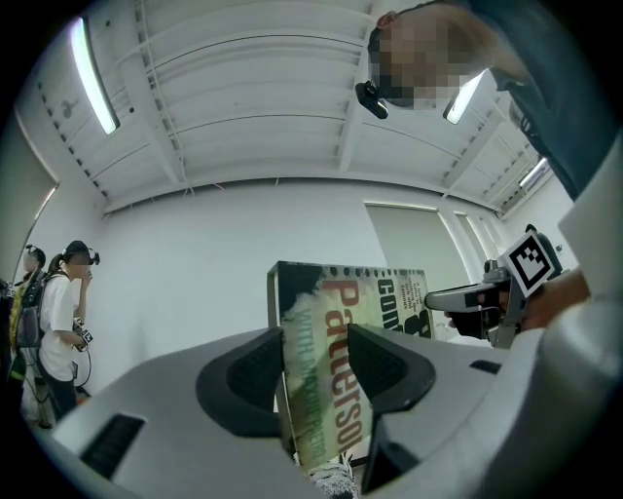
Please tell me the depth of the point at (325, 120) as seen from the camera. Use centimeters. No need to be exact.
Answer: About 112 cm
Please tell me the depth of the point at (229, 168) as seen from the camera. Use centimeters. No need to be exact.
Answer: About 140 cm
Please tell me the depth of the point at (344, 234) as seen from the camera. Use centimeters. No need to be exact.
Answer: About 134 cm
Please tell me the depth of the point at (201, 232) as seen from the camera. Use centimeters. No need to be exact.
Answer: About 123 cm
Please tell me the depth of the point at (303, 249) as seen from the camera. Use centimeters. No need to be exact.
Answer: About 124 cm
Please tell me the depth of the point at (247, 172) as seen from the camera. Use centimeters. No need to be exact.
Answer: About 137 cm
